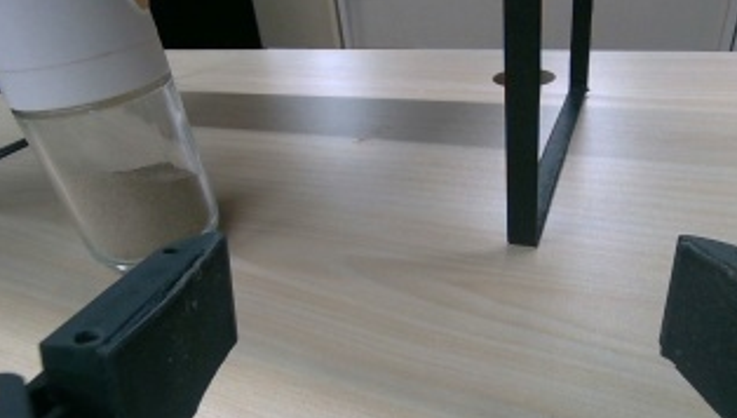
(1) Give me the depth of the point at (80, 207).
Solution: Close to 0.280 metres.
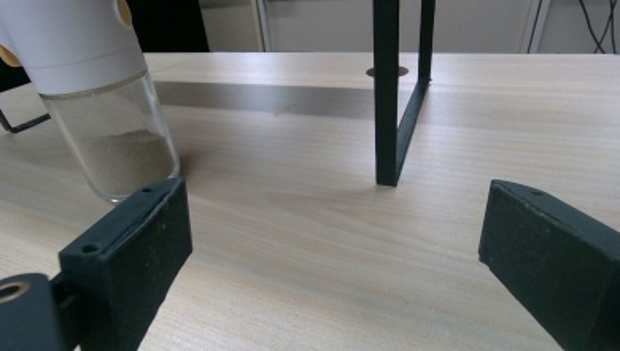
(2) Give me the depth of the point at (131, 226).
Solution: Close to 0.068 metres.
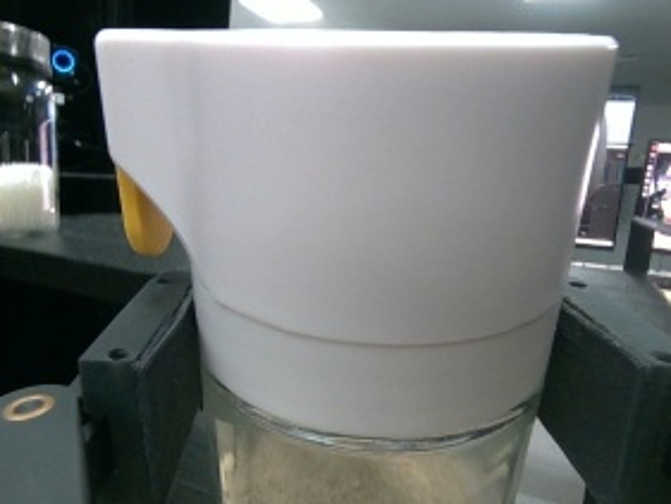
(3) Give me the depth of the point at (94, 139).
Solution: Close to 1.324 metres.
